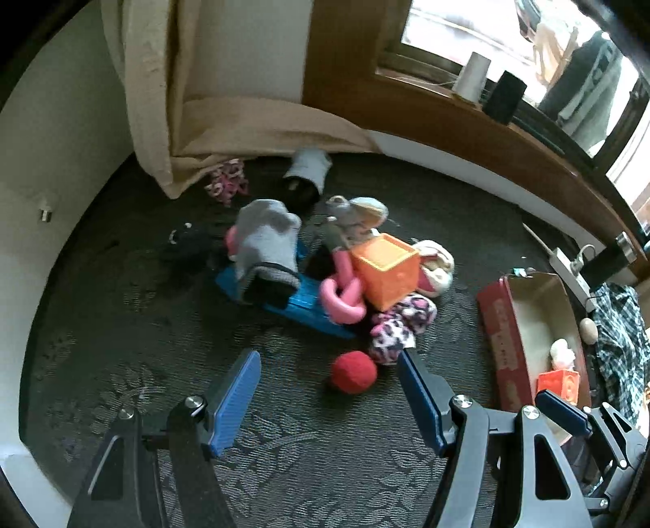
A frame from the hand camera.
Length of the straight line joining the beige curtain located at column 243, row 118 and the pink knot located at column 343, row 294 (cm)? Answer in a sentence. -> From the beige curtain located at column 243, row 118 to the pink knot located at column 343, row 294 it is 32.5cm.
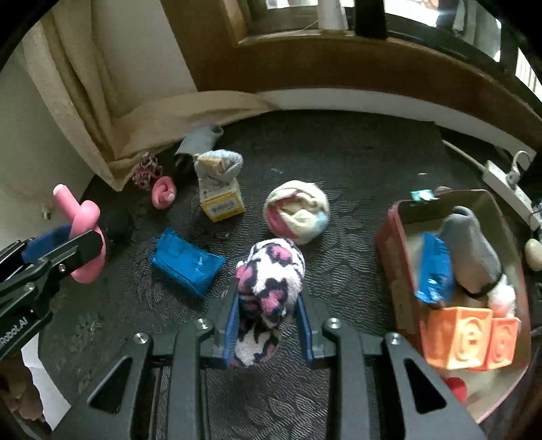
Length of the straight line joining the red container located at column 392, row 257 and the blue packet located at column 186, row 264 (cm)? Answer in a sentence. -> From the red container located at column 392, row 257 to the blue packet located at column 186, row 264 it is 21.5cm.
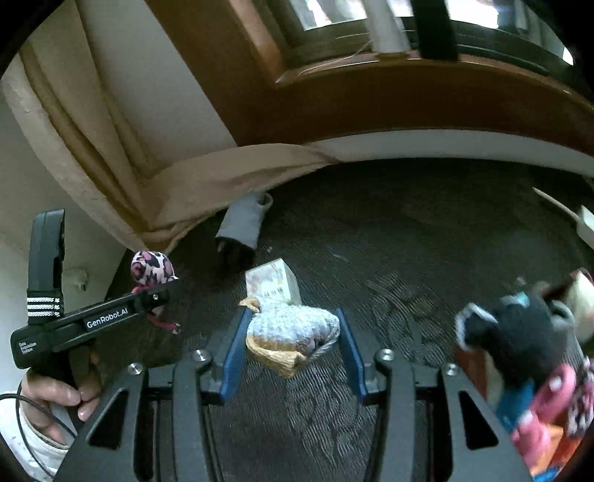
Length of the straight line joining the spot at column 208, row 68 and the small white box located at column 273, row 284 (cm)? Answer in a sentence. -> From the spot at column 208, row 68 to the small white box located at column 273, row 284 it is 32.1cm.
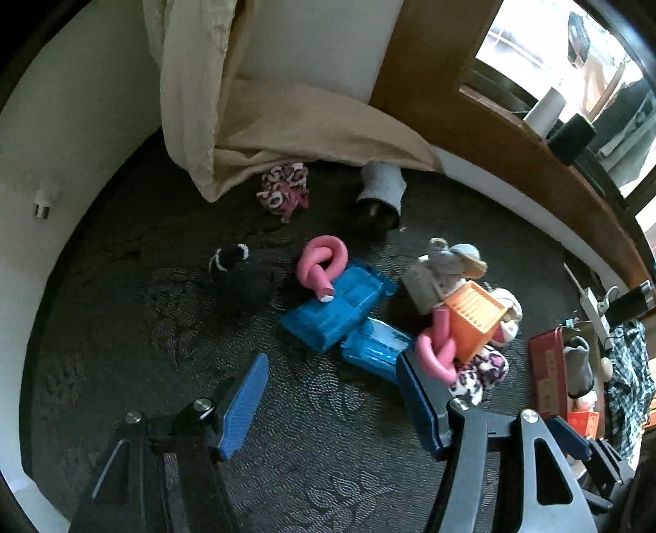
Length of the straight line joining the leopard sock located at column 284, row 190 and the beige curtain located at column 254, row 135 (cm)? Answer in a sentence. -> From the leopard sock located at column 284, row 190 to the beige curtain located at column 254, row 135 it is 9.5cm.
